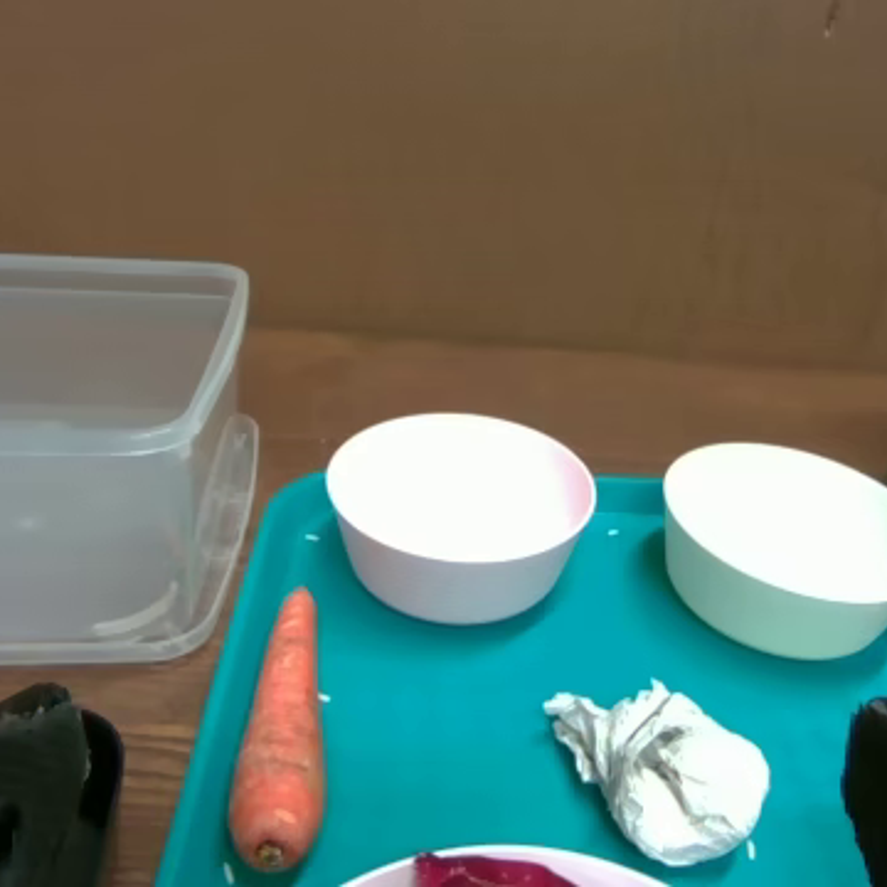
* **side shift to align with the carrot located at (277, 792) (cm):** 6 left
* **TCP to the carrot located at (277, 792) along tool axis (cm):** 10
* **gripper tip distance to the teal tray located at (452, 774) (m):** 0.20
